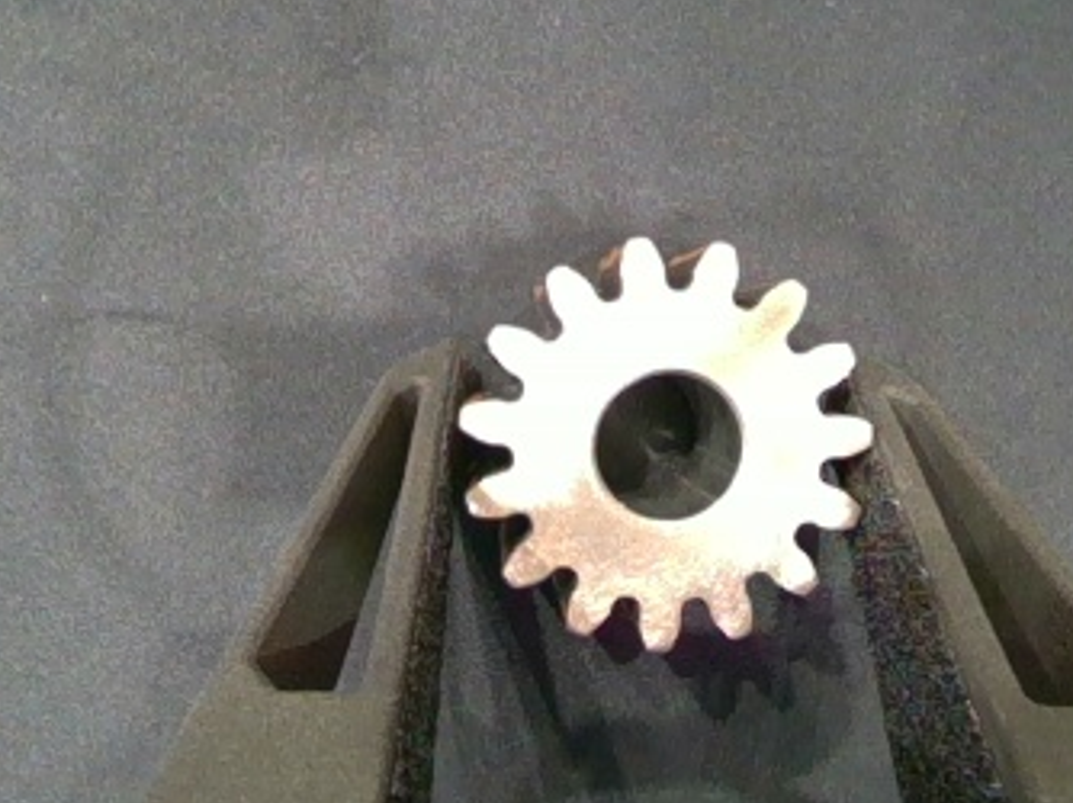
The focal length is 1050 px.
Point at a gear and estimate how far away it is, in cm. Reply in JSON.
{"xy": [666, 432], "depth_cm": 12.3}
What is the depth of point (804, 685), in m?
0.14
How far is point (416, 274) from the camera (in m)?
0.12
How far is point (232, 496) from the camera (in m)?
0.12
